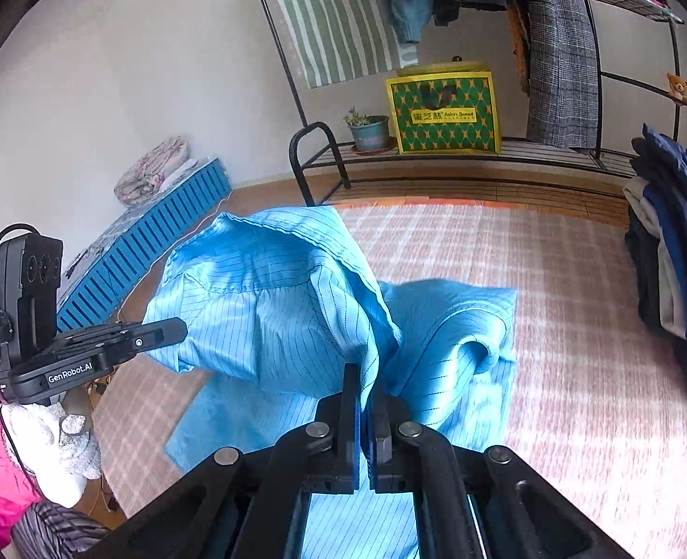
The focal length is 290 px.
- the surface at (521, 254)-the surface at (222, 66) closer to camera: The surface at (521, 254)
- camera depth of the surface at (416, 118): 79.8 centimeters
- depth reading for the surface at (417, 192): 112.8 centimeters
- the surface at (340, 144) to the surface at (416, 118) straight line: 50.6 centimeters
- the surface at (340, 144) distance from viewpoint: 123.2 centimeters
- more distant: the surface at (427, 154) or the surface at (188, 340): The surface at (427, 154)
